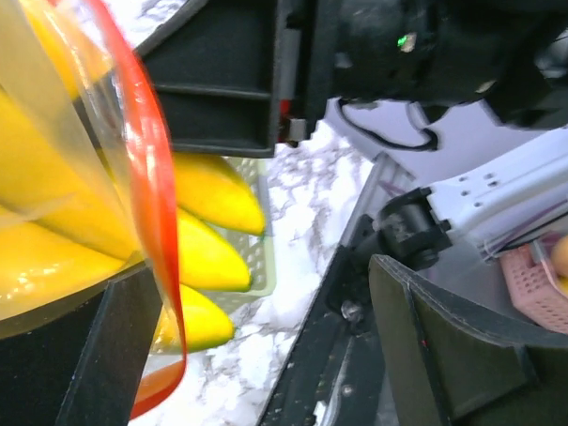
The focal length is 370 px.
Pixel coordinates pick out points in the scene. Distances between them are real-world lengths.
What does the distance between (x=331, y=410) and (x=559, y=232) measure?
0.569 metres

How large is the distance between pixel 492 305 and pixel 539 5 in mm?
621

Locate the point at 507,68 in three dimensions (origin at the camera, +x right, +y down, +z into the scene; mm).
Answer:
(117, -75, 191)

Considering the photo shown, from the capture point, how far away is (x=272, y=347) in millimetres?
394

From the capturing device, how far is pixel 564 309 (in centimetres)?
63.5

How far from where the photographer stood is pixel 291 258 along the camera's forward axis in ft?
1.566

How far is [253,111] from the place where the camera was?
15.0 centimetres

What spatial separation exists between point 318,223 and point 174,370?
422 mm

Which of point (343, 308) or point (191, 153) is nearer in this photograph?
point (191, 153)

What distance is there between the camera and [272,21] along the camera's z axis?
0.134 m

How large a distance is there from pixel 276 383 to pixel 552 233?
606 millimetres

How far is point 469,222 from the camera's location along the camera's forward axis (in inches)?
16.10

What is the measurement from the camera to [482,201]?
402 millimetres

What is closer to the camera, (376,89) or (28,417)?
(28,417)

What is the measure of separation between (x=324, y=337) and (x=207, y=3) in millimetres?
382

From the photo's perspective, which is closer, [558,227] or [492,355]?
[492,355]

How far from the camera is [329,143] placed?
0.675 m

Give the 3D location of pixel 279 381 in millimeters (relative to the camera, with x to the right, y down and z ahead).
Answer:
(-5, 174, 377)

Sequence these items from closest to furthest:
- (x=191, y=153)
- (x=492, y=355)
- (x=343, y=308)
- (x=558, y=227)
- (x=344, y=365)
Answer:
(x=492, y=355) → (x=191, y=153) → (x=344, y=365) → (x=343, y=308) → (x=558, y=227)

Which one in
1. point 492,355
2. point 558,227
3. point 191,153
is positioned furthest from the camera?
point 558,227

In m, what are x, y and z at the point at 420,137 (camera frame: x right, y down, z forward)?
(0.259, -0.144, 0.700)

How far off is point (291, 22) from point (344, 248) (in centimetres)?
41.8

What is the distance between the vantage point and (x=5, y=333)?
0.234ft
